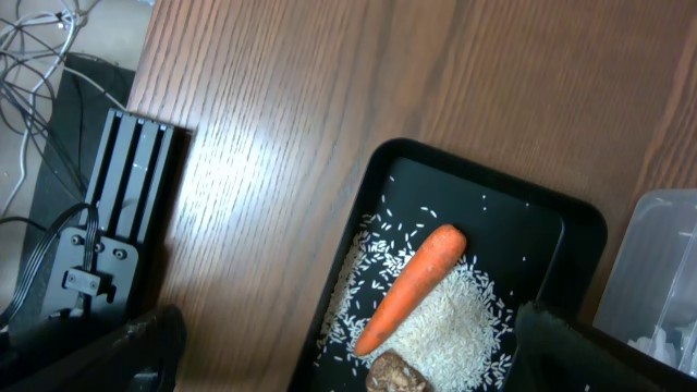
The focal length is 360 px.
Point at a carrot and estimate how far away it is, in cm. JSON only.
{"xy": [433, 260], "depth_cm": 27.7}
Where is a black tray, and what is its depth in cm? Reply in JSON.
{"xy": [536, 232], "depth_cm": 29.8}
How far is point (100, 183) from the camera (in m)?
0.283
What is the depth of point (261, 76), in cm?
30.2
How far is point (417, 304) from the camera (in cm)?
29.2
